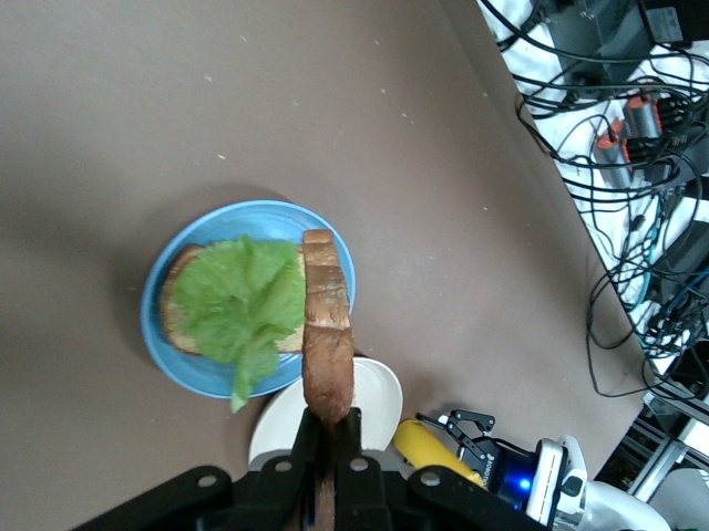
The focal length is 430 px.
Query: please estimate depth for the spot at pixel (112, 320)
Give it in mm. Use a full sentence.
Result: Measured from the camera, the spot at pixel (112, 320) is 359 millimeters away.
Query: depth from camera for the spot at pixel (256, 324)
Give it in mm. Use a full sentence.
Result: As far as I can tell, the spot at pixel (256, 324) is 385 millimeters from the camera.
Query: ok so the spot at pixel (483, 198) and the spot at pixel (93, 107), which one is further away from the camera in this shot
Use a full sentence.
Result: Given the spot at pixel (483, 198) and the spot at pixel (93, 107), the farther one from the lens is the spot at pixel (483, 198).
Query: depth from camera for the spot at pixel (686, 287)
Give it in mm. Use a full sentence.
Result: The distance between the camera and the spot at pixel (686, 287) comes out to 886 millimeters.
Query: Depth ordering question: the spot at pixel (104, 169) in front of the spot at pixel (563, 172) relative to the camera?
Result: yes
